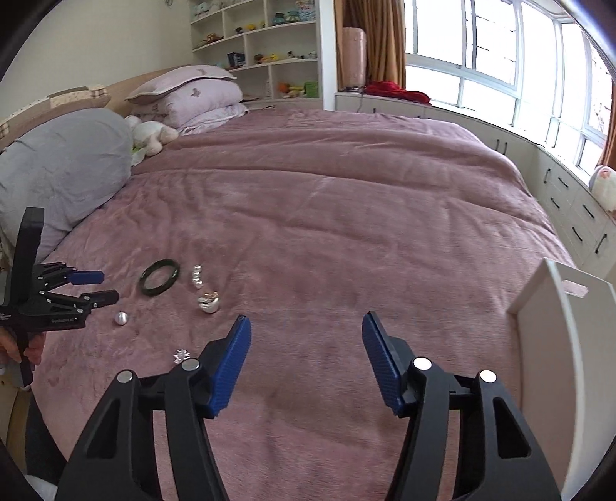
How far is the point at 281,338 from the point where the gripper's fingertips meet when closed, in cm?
12.1

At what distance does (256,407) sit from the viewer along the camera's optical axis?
186mm

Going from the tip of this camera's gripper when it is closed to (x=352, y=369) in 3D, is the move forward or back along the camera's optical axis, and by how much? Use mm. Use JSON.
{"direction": "forward", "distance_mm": 77}

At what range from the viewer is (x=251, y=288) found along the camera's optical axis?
0.287 metres

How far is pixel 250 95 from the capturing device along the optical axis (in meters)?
1.513

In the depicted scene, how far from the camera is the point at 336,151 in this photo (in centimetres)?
58.1

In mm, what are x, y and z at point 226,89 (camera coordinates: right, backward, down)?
(-492, -1107, -1010)

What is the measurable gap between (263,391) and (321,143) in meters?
0.636

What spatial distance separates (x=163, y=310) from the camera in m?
0.267

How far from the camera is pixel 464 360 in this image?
192 millimetres

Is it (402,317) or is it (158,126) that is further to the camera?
(158,126)

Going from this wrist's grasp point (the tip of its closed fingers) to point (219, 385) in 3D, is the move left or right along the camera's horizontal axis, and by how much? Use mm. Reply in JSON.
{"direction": "left", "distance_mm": 31}

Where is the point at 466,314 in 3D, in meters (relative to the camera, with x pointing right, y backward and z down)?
(0.190, -0.231, 0.069)

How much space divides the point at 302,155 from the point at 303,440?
601mm

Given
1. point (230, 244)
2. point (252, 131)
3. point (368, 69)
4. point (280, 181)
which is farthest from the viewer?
point (368, 69)

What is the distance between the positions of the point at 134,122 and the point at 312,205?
3.868 feet

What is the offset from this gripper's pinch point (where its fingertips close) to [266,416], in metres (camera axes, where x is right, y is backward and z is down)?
(-0.039, -0.050, 0.110)

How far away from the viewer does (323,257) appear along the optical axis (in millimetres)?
323

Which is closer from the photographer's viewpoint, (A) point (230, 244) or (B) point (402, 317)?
(B) point (402, 317)

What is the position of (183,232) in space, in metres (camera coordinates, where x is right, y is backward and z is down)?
(-0.235, -0.403, -0.045)

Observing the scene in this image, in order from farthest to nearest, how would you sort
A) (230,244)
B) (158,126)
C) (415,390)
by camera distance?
(158,126)
(230,244)
(415,390)

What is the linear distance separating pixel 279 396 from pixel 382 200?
0.377 meters

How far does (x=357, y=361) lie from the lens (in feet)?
0.695

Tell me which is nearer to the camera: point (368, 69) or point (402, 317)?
point (402, 317)

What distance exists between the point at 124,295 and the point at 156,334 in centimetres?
11.8

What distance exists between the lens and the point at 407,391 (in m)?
0.063

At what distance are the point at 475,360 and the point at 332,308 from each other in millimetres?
176
